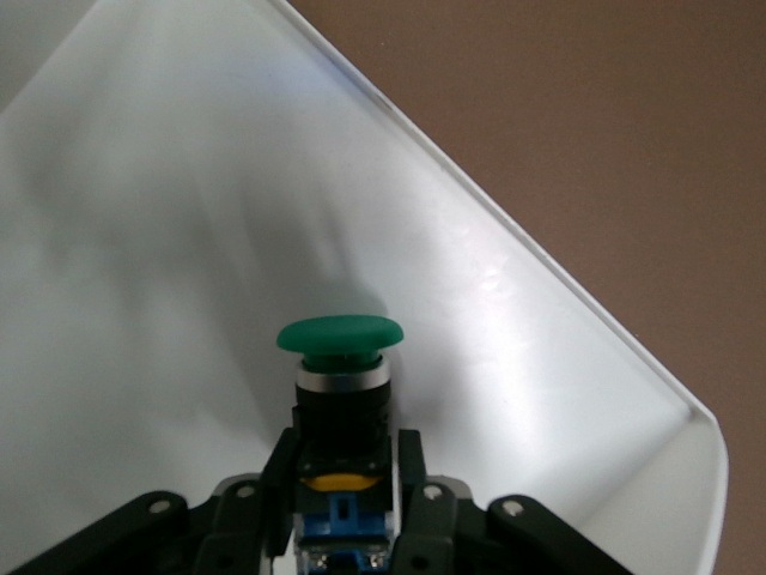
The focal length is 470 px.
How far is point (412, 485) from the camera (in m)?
0.12
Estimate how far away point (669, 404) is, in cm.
17.4
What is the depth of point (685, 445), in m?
0.17
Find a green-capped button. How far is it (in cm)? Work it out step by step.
Location: (333, 344)
Edge pixels: (277, 343), (396, 343)
Size in the image = 396 - 277 = 119 px
Physical size ≈ 3.8 cm
Distance from the camera = focal length * physical size / size in the image = 470 * 3.8 / 119 = 15.0 cm
